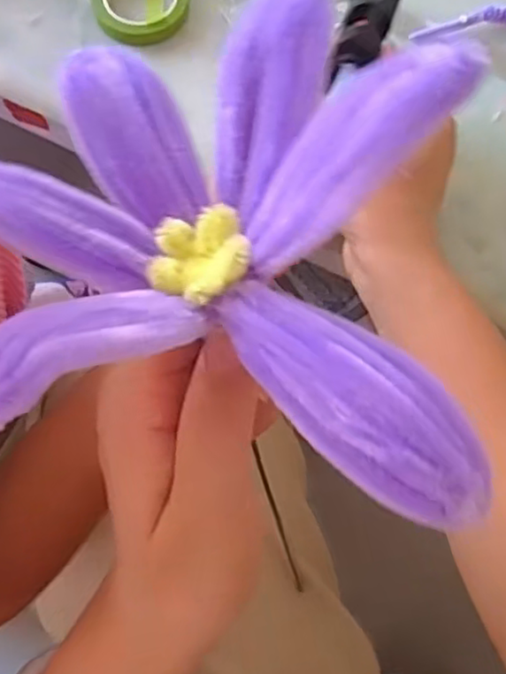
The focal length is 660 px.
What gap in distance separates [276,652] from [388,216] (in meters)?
0.251

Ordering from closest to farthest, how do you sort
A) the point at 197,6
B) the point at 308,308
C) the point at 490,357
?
the point at 308,308 < the point at 490,357 < the point at 197,6

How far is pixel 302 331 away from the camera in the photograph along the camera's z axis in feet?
0.514

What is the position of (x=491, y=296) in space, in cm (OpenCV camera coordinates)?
(14.0, -2.4, 39.3)

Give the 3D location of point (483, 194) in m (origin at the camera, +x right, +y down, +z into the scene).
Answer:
(0.142, -0.088, 0.408)

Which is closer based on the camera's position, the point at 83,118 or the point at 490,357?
the point at 83,118

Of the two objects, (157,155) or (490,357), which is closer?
(157,155)

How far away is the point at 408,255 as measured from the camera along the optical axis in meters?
0.299

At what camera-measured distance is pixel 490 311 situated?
393 mm

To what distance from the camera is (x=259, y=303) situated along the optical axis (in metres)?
0.162

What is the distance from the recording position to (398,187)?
29.6 cm

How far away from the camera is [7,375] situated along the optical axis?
10.9 cm

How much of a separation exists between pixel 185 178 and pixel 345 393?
74 mm

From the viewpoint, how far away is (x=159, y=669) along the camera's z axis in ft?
0.669

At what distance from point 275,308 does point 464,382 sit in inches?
6.20

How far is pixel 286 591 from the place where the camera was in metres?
0.391

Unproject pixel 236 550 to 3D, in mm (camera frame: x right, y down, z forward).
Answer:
(-5, 58, 183)

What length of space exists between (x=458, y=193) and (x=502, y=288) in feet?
0.216

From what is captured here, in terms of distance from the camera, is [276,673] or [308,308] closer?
[308,308]

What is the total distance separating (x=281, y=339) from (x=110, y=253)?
48 mm

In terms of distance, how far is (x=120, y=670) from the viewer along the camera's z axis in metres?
0.212

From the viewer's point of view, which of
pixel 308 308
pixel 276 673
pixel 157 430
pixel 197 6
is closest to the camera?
pixel 308 308

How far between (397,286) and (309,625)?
8.79 inches
